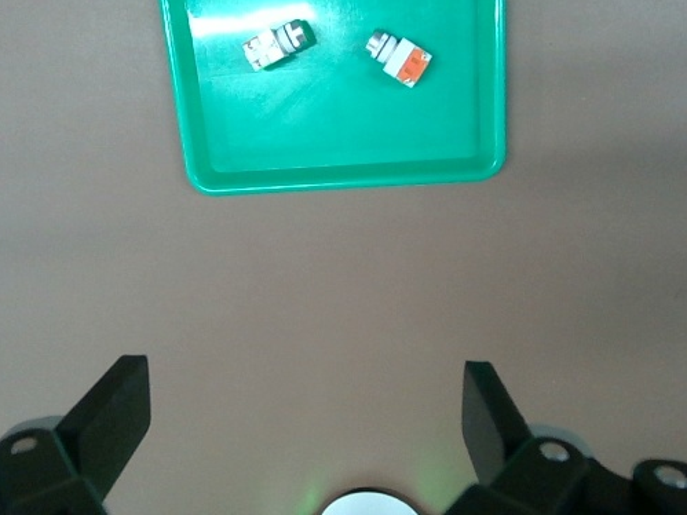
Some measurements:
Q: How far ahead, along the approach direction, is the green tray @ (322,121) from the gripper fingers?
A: 41.8 centimetres
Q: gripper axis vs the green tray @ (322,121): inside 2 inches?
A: no
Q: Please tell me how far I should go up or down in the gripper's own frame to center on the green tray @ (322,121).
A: 9.9 centimetres up
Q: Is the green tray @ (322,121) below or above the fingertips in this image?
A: above
